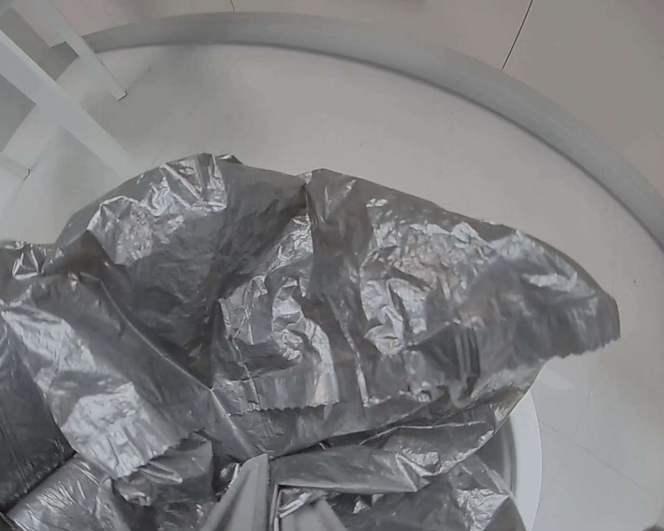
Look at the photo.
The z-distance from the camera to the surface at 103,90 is 0.52 meters.
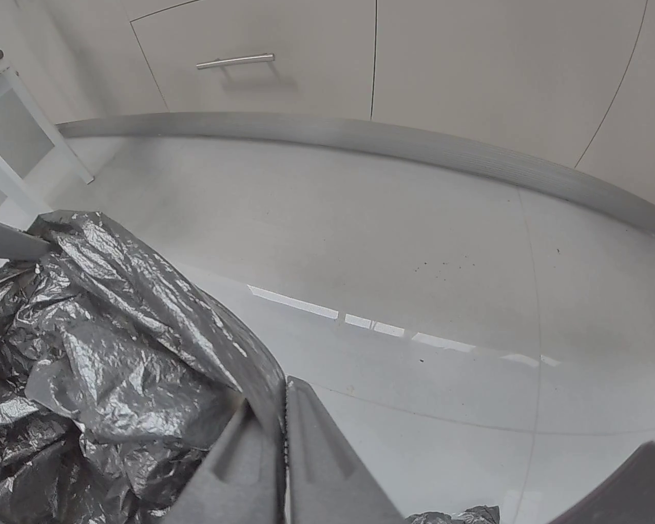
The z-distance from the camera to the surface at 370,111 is 0.41 meters.
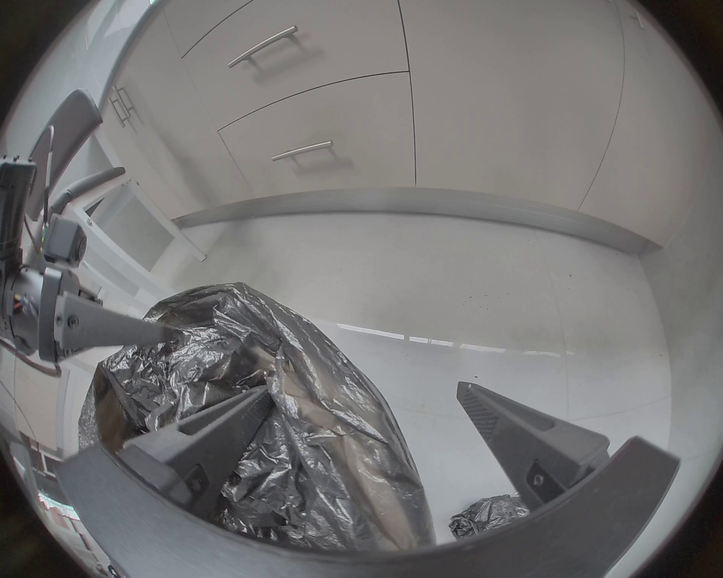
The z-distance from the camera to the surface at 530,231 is 0.40 meters.
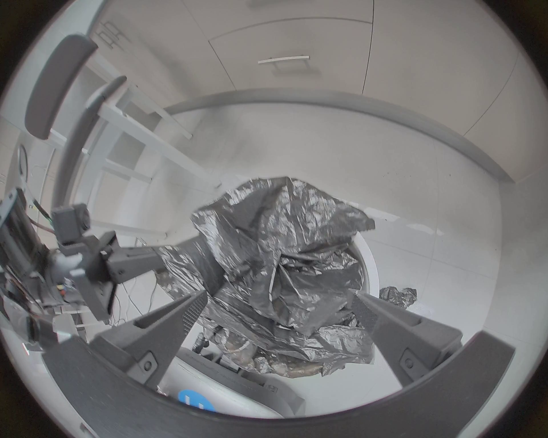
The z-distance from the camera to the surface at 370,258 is 0.14 meters.
